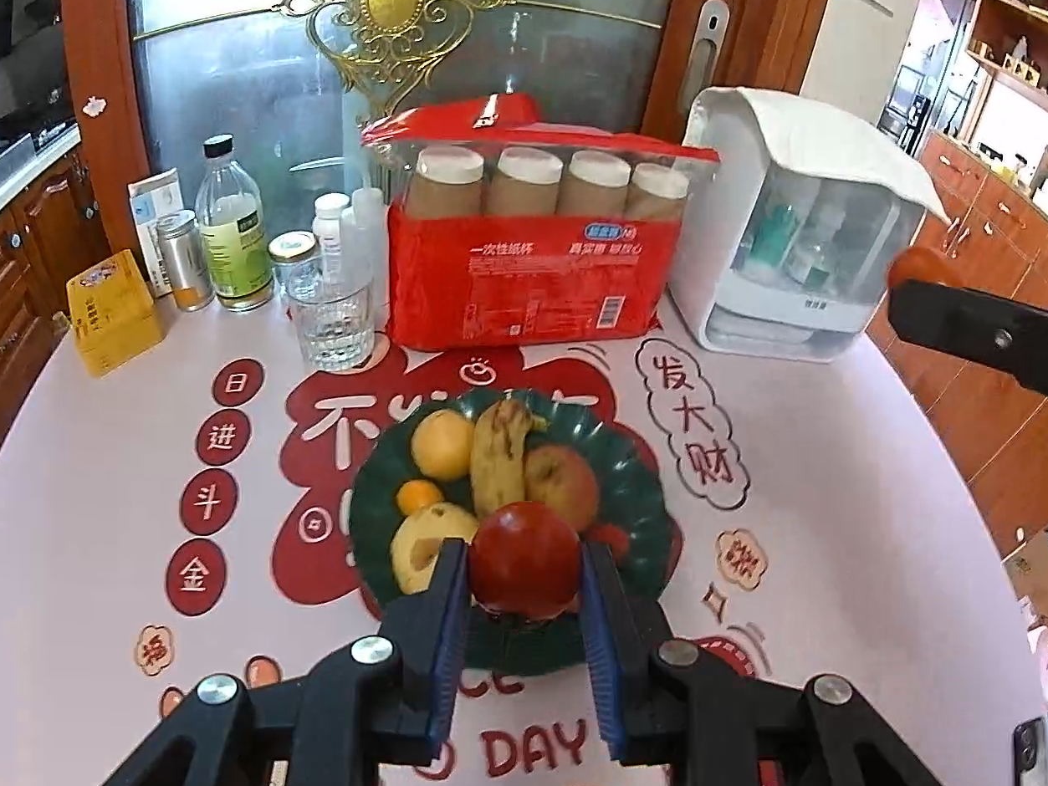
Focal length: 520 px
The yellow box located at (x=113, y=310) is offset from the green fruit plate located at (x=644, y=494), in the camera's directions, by 21.3 inches to the left, 7.1 inches up and 1.1 inches forward.
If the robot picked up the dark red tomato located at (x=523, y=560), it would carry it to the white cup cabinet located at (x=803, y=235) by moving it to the right in the frame.
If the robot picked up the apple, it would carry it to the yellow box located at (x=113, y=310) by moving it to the left in the frame.
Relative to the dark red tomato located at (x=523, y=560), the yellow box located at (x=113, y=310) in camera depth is farther.
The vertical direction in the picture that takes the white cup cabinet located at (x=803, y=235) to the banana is down.
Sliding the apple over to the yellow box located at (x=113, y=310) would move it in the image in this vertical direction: up.
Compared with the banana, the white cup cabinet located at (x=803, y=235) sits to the right in the photo.
